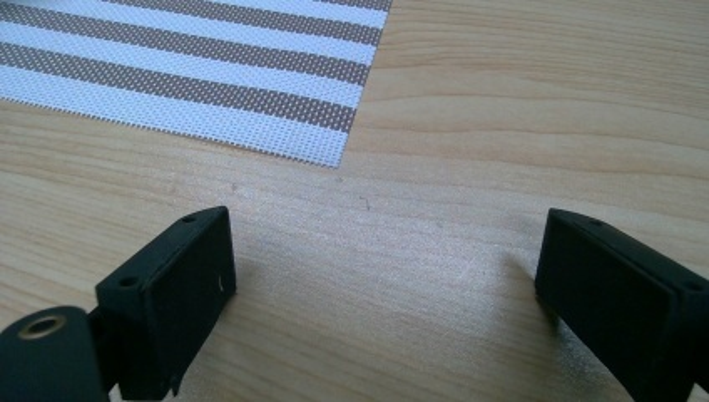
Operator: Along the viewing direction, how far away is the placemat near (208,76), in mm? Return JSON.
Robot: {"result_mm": 138}
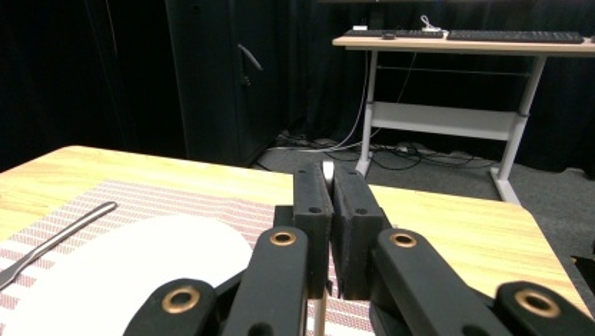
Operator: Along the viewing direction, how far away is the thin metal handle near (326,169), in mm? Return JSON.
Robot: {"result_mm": 111}
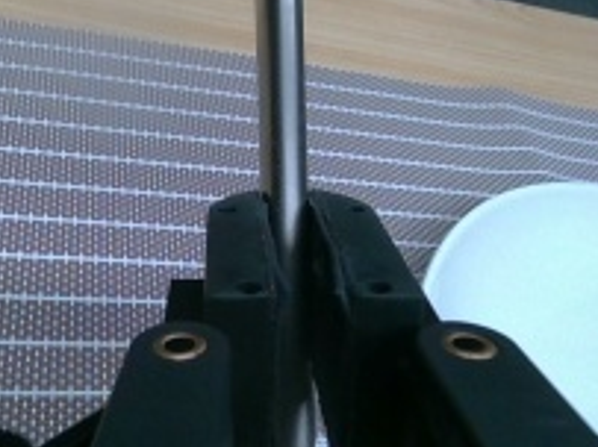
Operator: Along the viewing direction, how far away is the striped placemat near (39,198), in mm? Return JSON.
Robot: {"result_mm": 174}
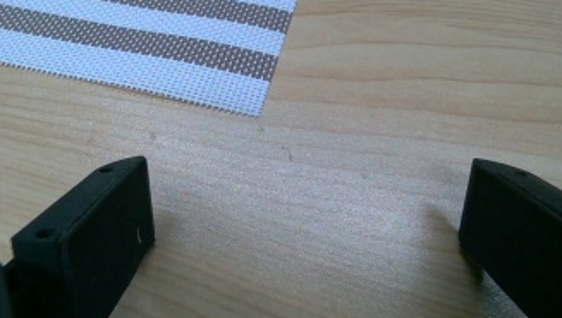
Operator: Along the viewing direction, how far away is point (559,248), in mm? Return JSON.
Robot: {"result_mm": 63}
